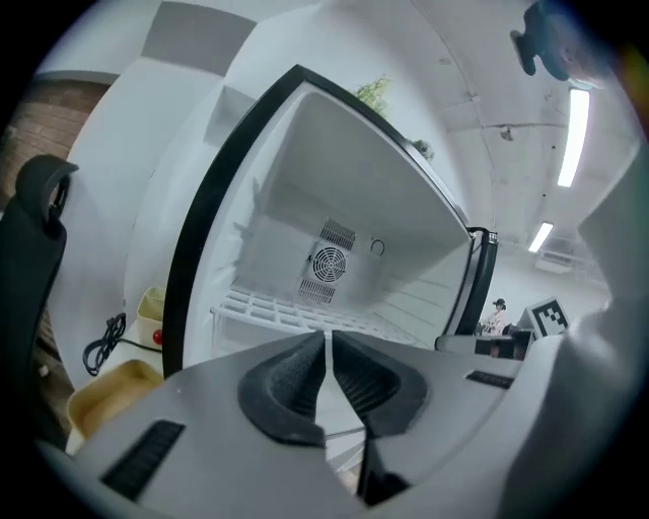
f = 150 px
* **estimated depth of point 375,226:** 35.4 centimetres
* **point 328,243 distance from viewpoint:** 33.3 centimetres
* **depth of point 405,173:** 16.5 centimetres
